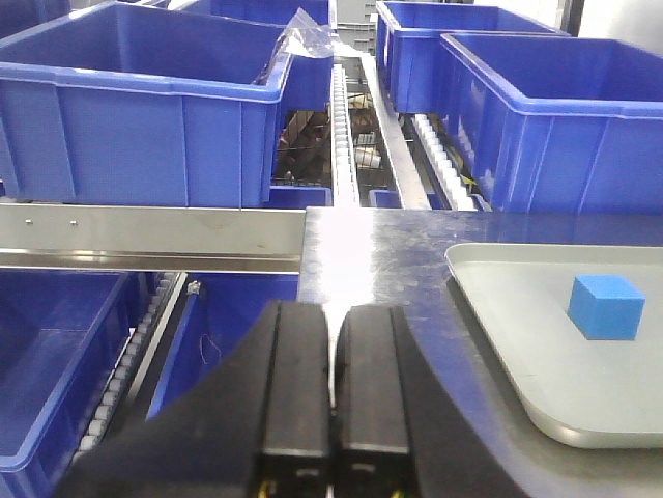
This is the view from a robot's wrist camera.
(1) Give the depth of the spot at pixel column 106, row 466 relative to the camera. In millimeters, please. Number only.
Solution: 61
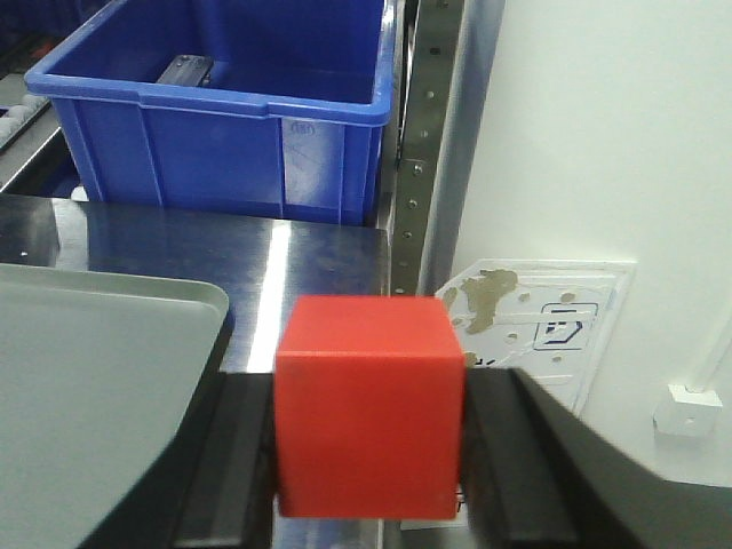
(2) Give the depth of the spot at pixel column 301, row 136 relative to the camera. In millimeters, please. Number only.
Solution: 555
